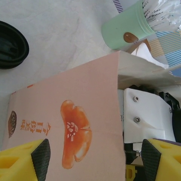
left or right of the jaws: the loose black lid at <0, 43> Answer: left
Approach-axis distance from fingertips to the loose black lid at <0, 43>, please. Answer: 21.9 cm
